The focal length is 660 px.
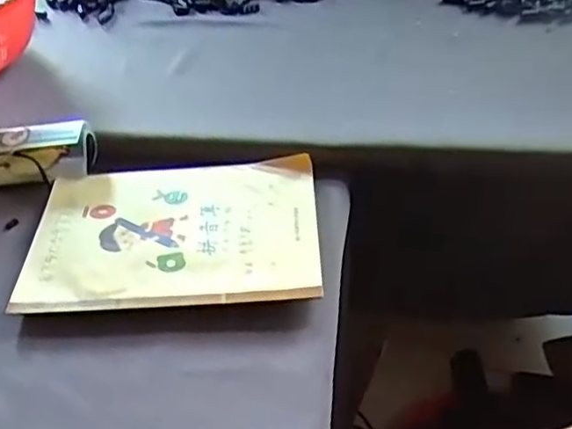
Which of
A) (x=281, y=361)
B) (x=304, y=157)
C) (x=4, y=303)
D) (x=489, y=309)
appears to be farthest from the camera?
(x=489, y=309)

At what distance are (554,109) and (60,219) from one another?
563 mm

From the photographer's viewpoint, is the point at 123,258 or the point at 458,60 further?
the point at 458,60

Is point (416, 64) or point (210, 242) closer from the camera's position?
point (210, 242)

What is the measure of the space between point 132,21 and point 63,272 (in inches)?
16.32

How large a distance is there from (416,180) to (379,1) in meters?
0.308

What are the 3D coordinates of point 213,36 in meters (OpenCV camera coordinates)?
(-0.079, -0.195, 0.719)

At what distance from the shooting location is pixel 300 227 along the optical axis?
0.476 metres

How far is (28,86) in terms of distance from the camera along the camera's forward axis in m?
0.672

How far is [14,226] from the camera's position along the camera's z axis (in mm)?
511

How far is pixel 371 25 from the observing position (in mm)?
724

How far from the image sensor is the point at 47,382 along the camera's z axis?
39.7 centimetres

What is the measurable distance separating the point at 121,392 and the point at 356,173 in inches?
10.35

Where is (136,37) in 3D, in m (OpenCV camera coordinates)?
(-0.171, -0.202, 0.745)

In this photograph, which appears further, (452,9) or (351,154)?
(452,9)

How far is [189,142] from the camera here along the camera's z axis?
22.08 inches

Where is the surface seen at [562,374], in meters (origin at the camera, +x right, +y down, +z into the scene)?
(0.365, 0.211, 0.891)

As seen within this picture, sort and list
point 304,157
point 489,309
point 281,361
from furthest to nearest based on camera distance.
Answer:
point 489,309
point 304,157
point 281,361

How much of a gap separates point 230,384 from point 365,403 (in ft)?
1.313

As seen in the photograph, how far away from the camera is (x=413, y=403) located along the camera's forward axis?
2.481ft

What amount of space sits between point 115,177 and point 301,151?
0.501ft

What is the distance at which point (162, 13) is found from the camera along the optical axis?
2.532ft

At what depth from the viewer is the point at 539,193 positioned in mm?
556
